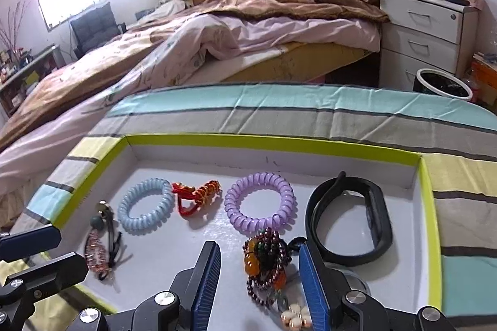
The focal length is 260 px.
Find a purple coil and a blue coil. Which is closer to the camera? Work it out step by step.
Purple coil: pixel (244, 224), depth ≈ 17.6 cm
Blue coil: pixel (142, 189), depth ≈ 22.1 cm
Depths: 17.6 < 22.1
Answer: purple coil
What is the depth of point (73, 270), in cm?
11.6
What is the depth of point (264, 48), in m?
0.788
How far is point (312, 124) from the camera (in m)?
0.251
